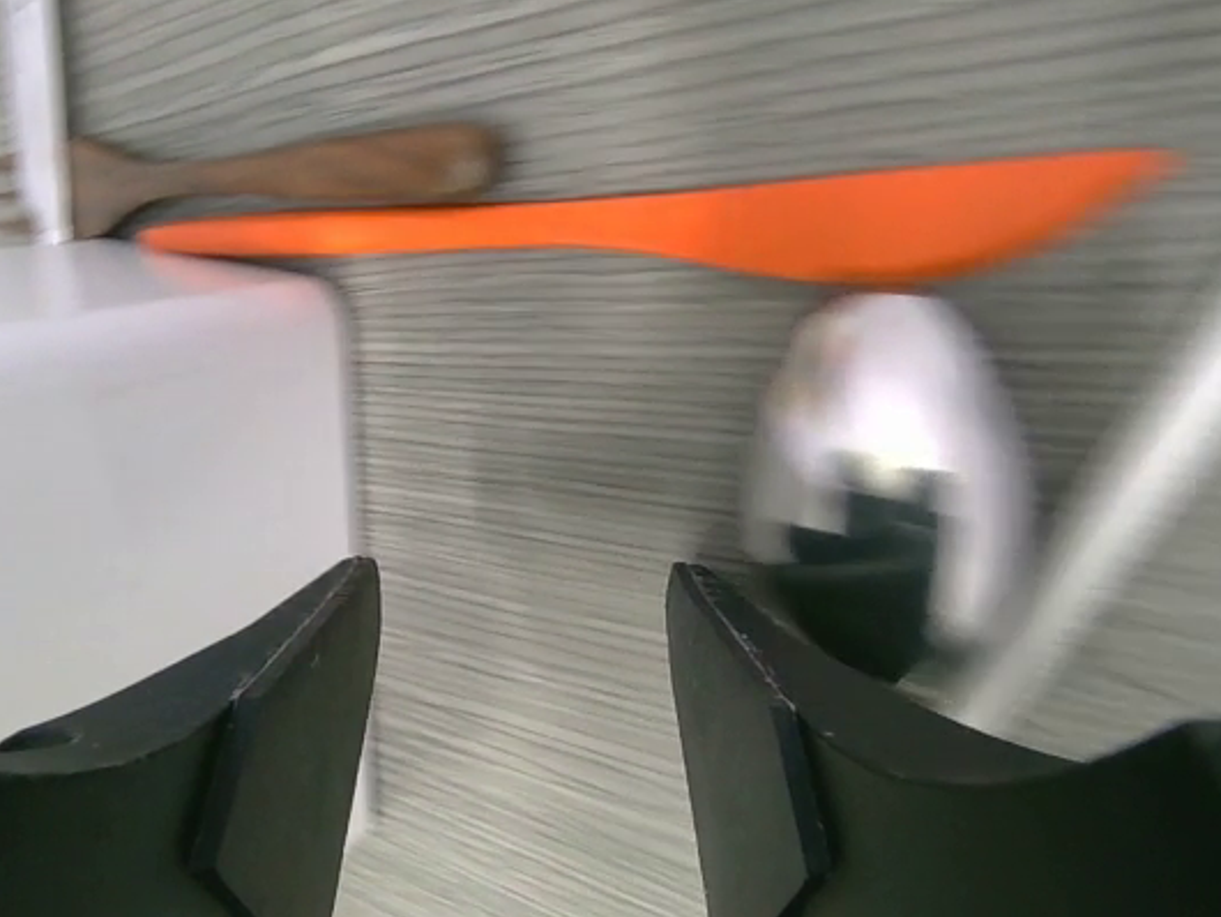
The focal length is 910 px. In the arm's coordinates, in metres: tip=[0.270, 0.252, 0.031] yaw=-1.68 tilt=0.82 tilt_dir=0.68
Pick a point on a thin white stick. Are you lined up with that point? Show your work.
Thin white stick: at (1206, 404)
Going straight down, the gripper lands at: (578, 553)
Error right in the picture ≈ 0.085 m
Error up in the picture ≈ 0.041 m
Picture right, in the arm's axes = (cos(yaw), sin(yaw)) = (cos(-1.68), sin(-1.68)) = (-0.109, -0.994)
Picture up, in the arm's axes = (-sin(yaw), cos(yaw)) = (0.994, -0.109)
Move = error right · picture right + error up · picture up = 0.085 · (-0.109, -0.994) + 0.041 · (0.994, -0.109) = (0.031, -0.089) m
Goal = tip + move = (0.270, 0.252) + (0.031, -0.089) = (0.301, 0.163) m
Length of the move = √(0.031² + (-0.089)²) = 0.094 m
Lined up (within 0.02 m)? 0.094 ≥ 0.02, so no
